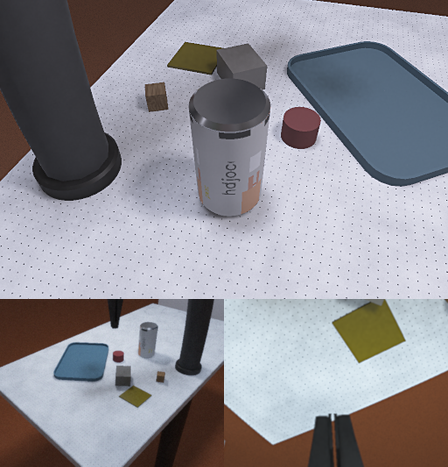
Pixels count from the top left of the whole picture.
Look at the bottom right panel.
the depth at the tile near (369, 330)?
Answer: 31.1 centimetres
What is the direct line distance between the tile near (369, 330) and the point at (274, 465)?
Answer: 164.7 centimetres
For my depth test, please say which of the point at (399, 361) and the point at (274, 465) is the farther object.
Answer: The point at (274, 465)
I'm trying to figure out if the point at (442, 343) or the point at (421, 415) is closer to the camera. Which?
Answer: The point at (442, 343)
